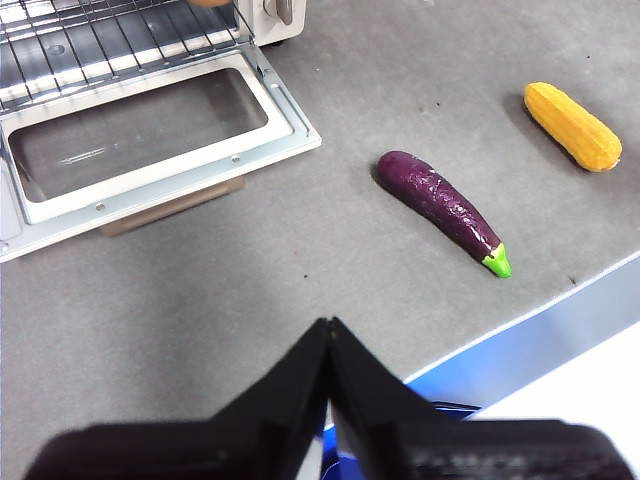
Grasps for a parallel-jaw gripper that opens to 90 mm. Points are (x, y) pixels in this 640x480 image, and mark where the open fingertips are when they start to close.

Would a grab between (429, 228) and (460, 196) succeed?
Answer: Yes

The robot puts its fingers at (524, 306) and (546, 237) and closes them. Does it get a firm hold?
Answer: No

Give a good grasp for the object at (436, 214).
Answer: [[426, 235], [462, 186]]

